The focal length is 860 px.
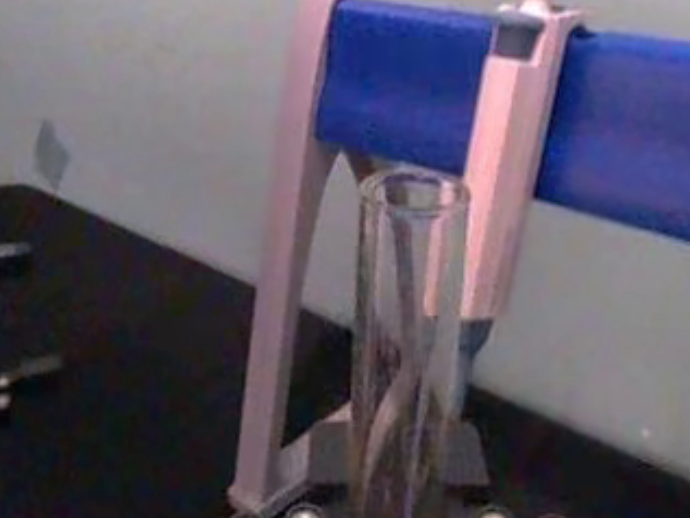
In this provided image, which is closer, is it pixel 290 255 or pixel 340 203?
pixel 290 255

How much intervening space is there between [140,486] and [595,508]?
25.3 cm

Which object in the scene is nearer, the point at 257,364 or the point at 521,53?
the point at 521,53

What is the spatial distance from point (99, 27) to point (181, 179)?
151 millimetres

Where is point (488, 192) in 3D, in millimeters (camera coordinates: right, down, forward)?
(54, -25, 318)

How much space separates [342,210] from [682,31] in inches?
10.97

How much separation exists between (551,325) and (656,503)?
112 millimetres

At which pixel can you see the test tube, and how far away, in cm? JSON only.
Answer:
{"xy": [408, 349], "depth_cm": 12.8}

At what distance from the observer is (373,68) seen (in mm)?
384

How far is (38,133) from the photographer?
2.856ft

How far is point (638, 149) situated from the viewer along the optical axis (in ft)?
1.00

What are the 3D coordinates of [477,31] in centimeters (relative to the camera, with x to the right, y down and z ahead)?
(5.5, -9.4, 34.6)

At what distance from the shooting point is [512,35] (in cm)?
29.9

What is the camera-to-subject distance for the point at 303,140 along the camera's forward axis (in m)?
0.41

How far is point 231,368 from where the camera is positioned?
0.61 meters

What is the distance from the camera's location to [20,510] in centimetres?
49.2

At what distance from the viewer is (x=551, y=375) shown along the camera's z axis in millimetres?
532

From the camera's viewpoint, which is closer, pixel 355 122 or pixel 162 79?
pixel 355 122
